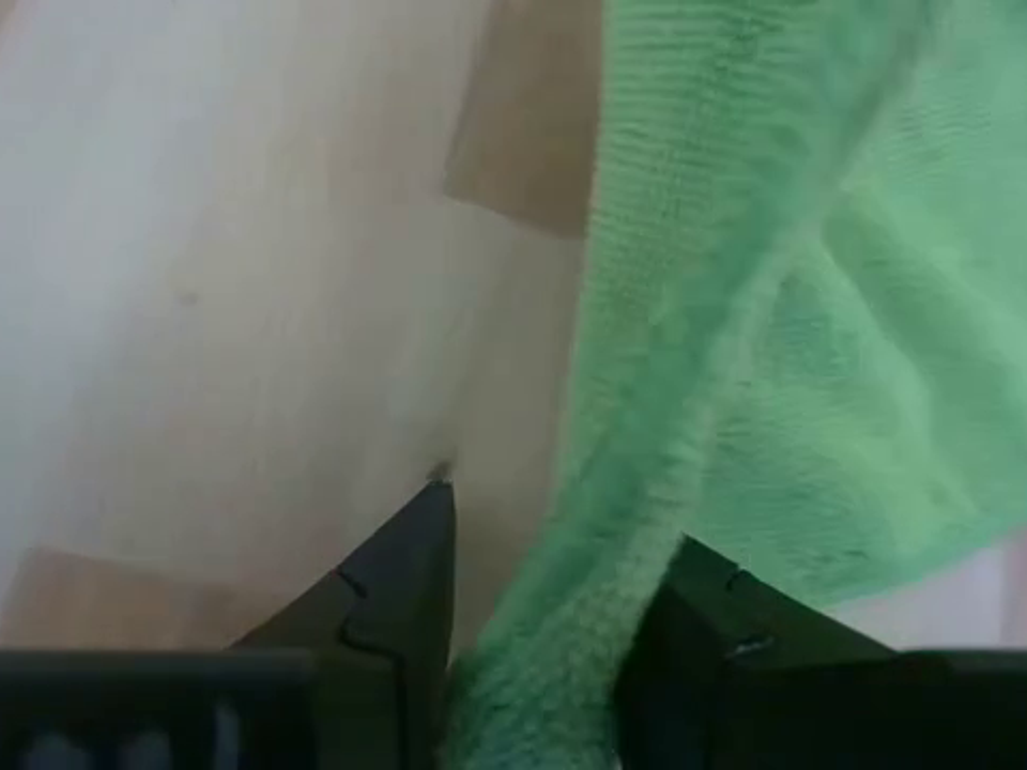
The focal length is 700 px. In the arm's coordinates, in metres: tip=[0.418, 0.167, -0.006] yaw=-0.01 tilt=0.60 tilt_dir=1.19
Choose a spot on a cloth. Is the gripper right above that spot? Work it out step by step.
Cloth: at (850, 396)
Going straight down, the gripper lands at: (498, 507)
Offset right in the picture ≈ 0.071 m
Offset up in the picture ≈ 0.022 m
Picture right, in the arm's axes = (cos(yaw), sin(yaw)) = (cos(-0.01), sin(-0.01)) = (1.000, -0.010)
Picture up, in the arm's axes = (-sin(yaw), cos(yaw)) = (0.010, 1.000)
Move = offset right · picture right + offset up · picture up = 0.071 · (1.000, -0.010) + 0.022 · (0.010, 1.000) = (0.071, 0.021) m
New position = tip + move = (0.418, 0.167) + (0.071, 0.021) = (0.489, 0.188) m
Length of the move = √(0.071² + 0.021²) = 0.074 m
Lined up (within 0.02 m)? 0.074 ≥ 0.02, so no
